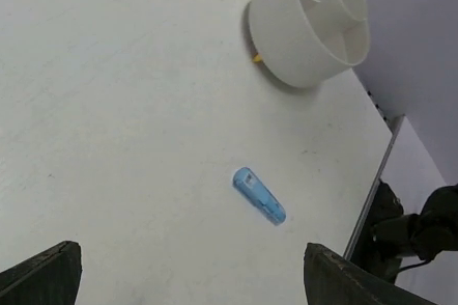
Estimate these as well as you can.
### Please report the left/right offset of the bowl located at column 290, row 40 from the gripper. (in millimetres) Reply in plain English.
About 103 mm right, I think.

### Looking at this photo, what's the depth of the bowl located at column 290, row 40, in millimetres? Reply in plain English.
It's about 473 mm away.

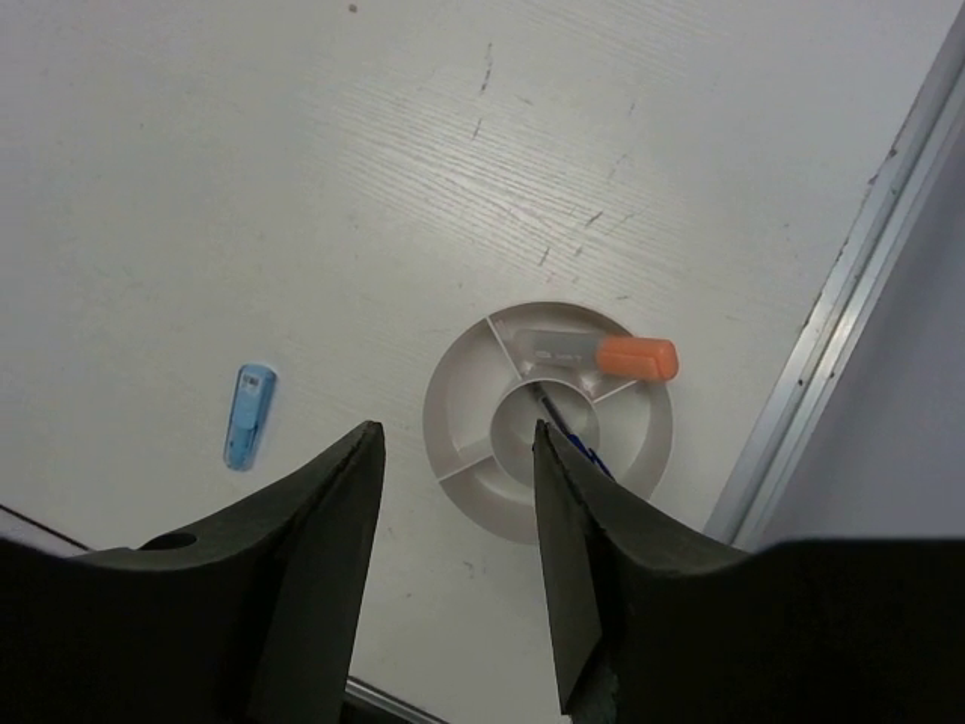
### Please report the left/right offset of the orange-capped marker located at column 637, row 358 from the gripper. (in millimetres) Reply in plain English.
About 89 mm right, I think.

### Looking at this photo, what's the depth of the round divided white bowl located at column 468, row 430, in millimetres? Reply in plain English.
It's about 421 mm away.

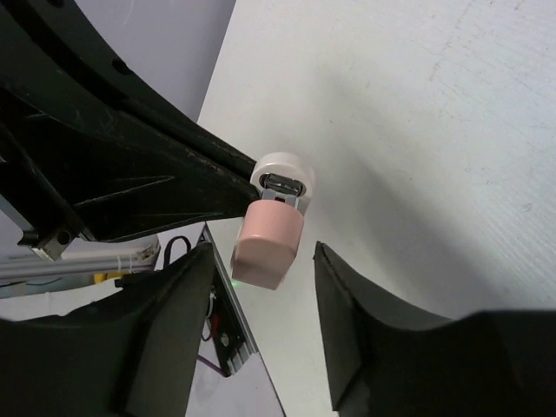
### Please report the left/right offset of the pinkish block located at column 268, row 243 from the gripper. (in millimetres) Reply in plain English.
About 3 mm right, I think.

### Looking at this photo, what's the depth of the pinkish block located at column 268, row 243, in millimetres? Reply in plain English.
It's about 118 mm away.

